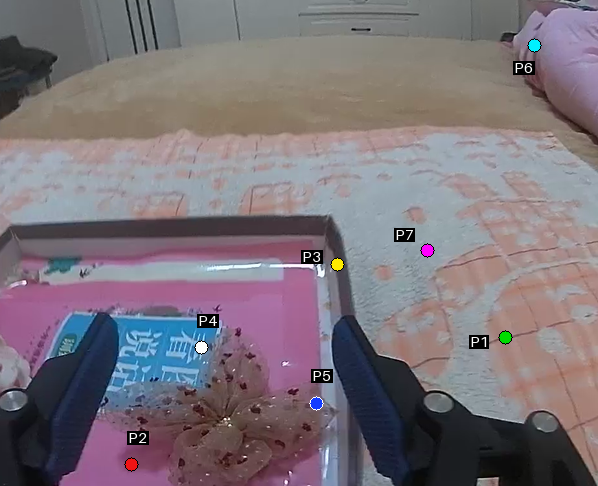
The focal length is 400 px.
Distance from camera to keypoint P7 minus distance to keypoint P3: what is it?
1.7 inches
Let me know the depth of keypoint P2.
7.0 inches
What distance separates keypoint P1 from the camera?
9.5 inches
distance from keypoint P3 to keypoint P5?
4.1 inches
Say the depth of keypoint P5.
7.8 inches
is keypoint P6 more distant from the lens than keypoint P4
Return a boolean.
True
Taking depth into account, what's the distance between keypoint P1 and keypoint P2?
9.6 inches
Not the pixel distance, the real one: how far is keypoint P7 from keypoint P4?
7.6 inches
